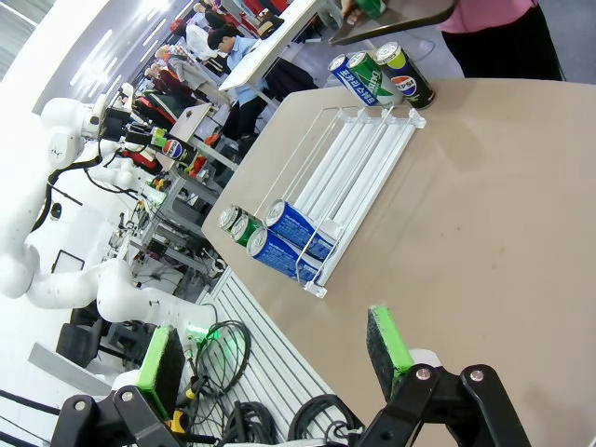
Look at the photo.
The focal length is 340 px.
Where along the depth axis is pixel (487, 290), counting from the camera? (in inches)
Pixel (487, 290) sits about 14.7 inches away.
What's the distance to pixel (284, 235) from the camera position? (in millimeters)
Looks like 519 millimeters.
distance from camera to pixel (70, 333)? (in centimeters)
Its depth is about 324.0 centimeters.
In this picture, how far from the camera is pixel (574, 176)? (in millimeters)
The depth is 321 millimeters.
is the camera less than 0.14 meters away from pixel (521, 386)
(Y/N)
N
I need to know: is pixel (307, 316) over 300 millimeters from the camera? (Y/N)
Y
